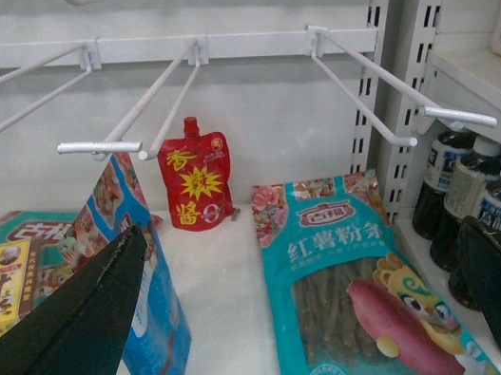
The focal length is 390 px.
Question: wrist camera vertical offset from the gripper's centerline to the teal noodle packet near (x=357, y=290)
Answer: down by 261 mm

Question: Side of the teal noodle packet near (x=357, y=290) with respect to the end effector: left or right?
Answer: right

Question: How far should the end effector advance along its axis to be level with the teal noodle packet near (x=357, y=290)?
Answer: roughly 205 mm

